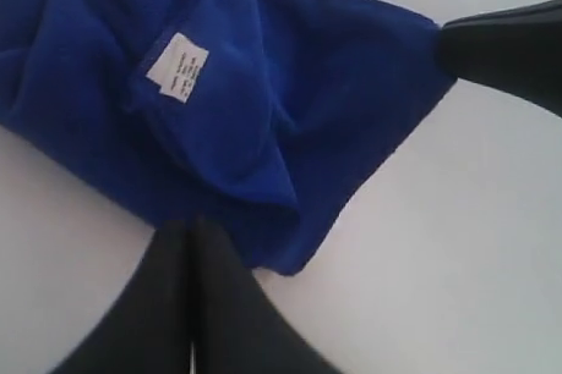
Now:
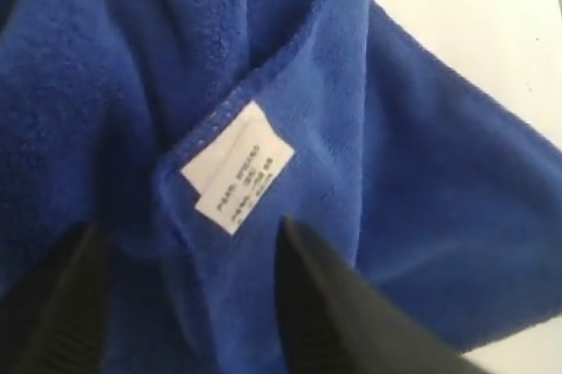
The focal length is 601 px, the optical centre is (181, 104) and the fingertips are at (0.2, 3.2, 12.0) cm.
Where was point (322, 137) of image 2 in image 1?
[231, 43]
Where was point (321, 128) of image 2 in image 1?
[229, 39]
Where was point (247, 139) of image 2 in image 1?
[179, 51]
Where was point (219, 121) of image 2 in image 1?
[160, 46]
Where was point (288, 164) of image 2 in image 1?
[207, 59]
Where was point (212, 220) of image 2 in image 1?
[171, 96]
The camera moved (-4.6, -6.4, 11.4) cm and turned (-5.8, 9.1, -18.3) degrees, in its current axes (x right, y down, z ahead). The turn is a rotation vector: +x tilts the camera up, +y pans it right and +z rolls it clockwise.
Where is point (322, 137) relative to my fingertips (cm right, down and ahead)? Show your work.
In image 1: (231, 43)
Lens distortion: small
With the camera's turn undone = (231, 43) rotated by (5.8, -9.1, 18.3) degrees = (164, -14)
Disparity in x = 164 - 322 = -158 px
Pixels from centre = 164 - 181 = -17 px
Depth = (focal length · move right - pixels from centre · move ahead) / disparity = (601 · (-4.6) - (-17) · 11.4) / (-158) = (-2764.6 - (-193.8)) / (-158) = -2570.8 / (-158) = 16.3 cm
Right of the camera = (x - centre x) · depth / focal length = (322 - 181) · 16.3 / 601 = 3.8 cm
Down from the camera = (y - centre y) · depth / focal length = (137 - 104) · 16.3 / 601 = 0.9 cm
Offset = (right, down, depth) - fingertips = (3.8, 0.9, 16.3) - (0.2, 3.2, 12.0) = (3.6, -2.3, 4.3) cm
Would the fingertips close on that exact spot? no
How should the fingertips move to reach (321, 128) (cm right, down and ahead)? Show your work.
In image 1: (229, 39)
Lens distortion: small
With the camera's turn undone = (229, 39) rotated by (5.8, -9.1, 18.3) degrees = (163, -19)
Disparity in x = 163 - 321 = -158 px
Pixels from centre = 163 - 181 = -18 px
Depth = (focal length · move right - pixels from centre · move ahead) / disparity = (601 · (-4.6) - (-18) · 11.4) / (-158) = (-2764.6 - (-205.2)) / (-158) = -2559.4 / (-158) = 16.2 cm
Right of the camera = (x - centre x) · depth / focal length = (321 - 181) · 16.2 / 601 = 3.8 cm
Down from the camera = (y - centre y) · depth / focal length = (128 - 104) · 16.2 / 601 = 0.6 cm
Offset = (right, down, depth) - fingertips = (3.8, 0.6, 16.2) - (0.2, 3.2, 12.0) = (3.6, -2.6, 4.2) cm
Would the fingertips close on that exact spot? no
